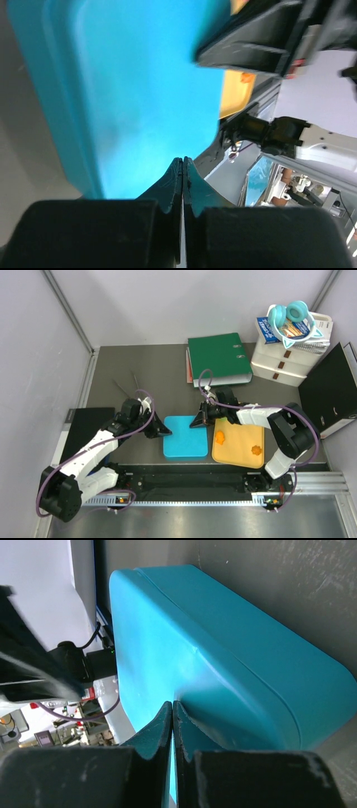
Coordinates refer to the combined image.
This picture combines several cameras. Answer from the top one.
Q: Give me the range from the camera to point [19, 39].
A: Approx. 14.1 centimeters
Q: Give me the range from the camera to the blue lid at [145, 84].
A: Approx. 15.9 centimeters
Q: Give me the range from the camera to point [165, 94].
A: Approx. 18.3 centimeters
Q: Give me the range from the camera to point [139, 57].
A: Approx. 14.6 centimeters
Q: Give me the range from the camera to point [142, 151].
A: Approx. 18.3 centimeters
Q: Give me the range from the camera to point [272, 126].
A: Approx. 49.2 centimeters
